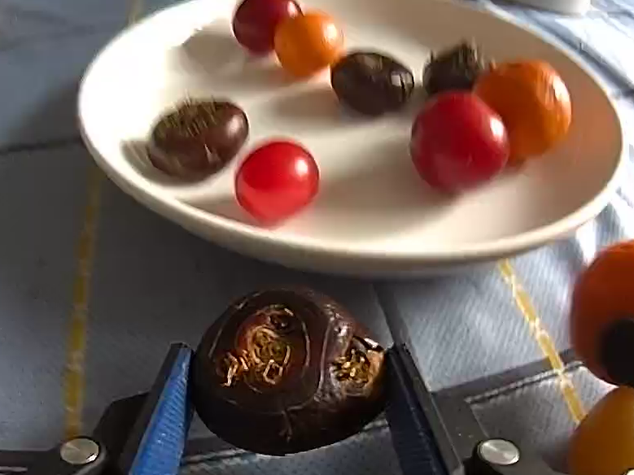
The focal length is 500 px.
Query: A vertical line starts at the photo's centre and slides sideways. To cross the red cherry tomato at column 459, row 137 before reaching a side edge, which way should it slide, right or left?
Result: Right.
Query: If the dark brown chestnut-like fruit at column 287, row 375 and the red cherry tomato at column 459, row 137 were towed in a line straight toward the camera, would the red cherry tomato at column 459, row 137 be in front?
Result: No.
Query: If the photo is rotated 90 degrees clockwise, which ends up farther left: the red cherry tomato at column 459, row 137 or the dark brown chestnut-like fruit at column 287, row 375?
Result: The dark brown chestnut-like fruit.
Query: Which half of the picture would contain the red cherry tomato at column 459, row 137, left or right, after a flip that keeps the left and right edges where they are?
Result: Right.
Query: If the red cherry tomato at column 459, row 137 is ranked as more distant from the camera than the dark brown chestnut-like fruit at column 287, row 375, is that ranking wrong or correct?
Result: Correct.
